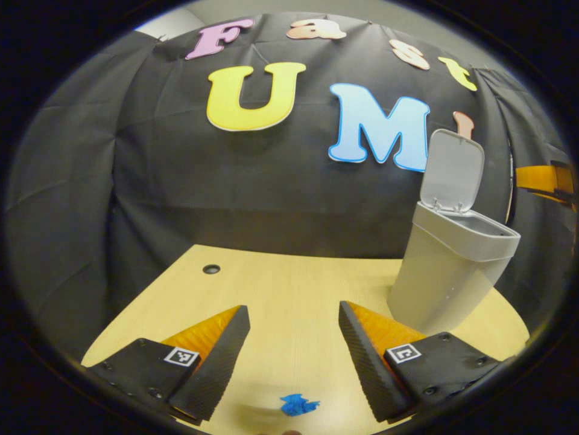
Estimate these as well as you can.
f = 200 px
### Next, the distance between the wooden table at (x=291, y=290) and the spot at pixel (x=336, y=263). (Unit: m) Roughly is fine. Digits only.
0.22

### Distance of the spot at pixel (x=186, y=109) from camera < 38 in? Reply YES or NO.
YES

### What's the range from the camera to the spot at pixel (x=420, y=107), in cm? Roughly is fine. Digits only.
48

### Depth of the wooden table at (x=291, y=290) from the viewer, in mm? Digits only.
492

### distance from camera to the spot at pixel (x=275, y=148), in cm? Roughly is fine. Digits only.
57

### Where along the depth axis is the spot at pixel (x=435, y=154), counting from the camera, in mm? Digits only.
322

